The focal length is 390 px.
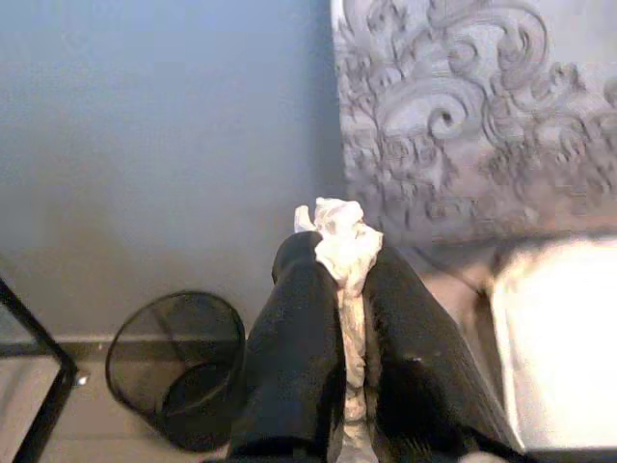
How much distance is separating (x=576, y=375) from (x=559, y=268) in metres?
0.091

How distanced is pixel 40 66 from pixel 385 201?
0.465 metres

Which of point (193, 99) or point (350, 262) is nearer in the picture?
point (350, 262)

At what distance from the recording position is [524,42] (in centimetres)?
27.6

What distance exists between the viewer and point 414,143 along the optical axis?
0.316 m

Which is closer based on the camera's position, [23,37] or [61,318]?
[23,37]

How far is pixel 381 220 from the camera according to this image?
1.205 feet

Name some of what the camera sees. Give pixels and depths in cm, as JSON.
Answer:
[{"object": "wastebasket", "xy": [176, 366], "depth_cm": 83.4}, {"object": "crumpled white tissue", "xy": [340, 241], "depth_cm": 8.0}]

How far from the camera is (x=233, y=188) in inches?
23.63

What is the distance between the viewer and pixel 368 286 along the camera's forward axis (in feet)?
0.238

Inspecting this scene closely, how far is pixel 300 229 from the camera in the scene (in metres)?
0.095

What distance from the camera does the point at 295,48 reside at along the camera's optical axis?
461mm

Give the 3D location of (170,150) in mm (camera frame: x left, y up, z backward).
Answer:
(196, 109, -564)

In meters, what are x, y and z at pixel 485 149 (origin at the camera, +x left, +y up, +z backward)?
(-0.141, 0.061, -0.311)

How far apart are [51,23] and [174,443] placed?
74.2 centimetres

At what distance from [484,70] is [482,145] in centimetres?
5.5

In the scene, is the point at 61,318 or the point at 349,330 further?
the point at 61,318

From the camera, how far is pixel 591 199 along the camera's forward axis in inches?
12.85
